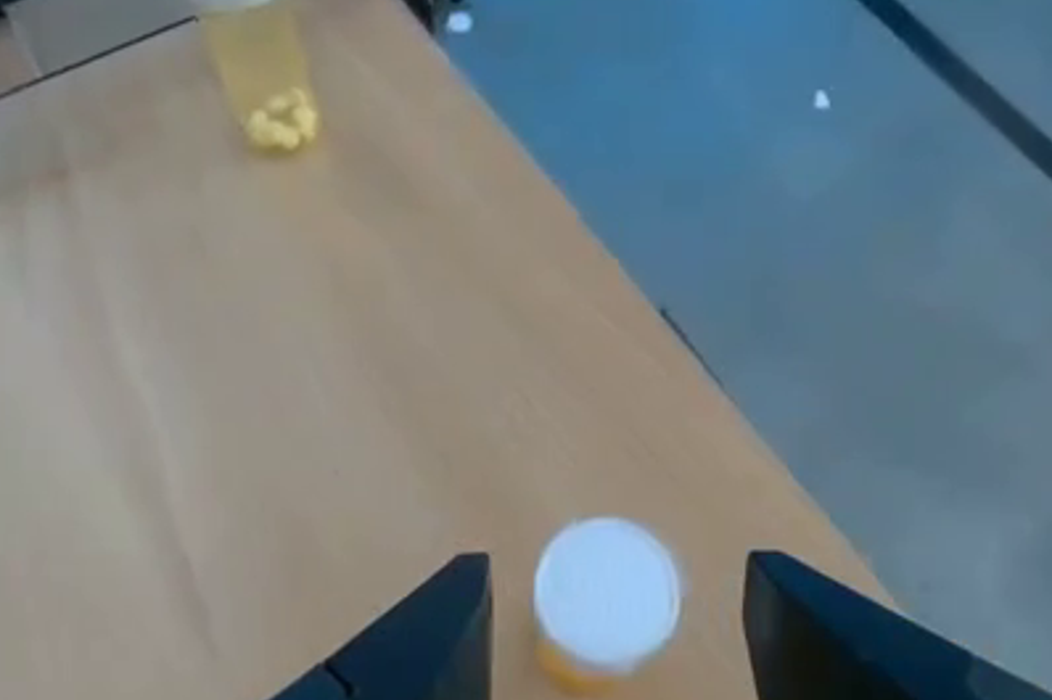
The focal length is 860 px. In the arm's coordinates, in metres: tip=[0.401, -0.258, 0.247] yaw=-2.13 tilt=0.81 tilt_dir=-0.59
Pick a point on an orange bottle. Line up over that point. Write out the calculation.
Orange bottle: pixel (603, 611)
Where the gripper would land: (605, 652)
Offset right in the image ≈ 0.000 m
Offset up in the image ≈ 0.007 m
Image right, in the arm's axes = (cos(yaw), sin(yaw)) = (cos(-2.13), sin(-2.13)) = (-0.531, -0.848)
Image up, in the arm's axes = (-sin(yaw), cos(yaw)) = (0.848, -0.531)
Move = offset right × image right + offset up × image up = 0.000 × (-0.531, -0.848) + 0.007 × (0.848, -0.531) = (0.006, -0.004) m
Goal = tip + move = (0.401, -0.258) + (0.006, -0.004) = (0.407, -0.262) m
Length of the move = √(0.006² + (-0.004)²) = 0.007 m
Lined up before moving (within 0.02 m)? 0.007 < 0.02, so yes
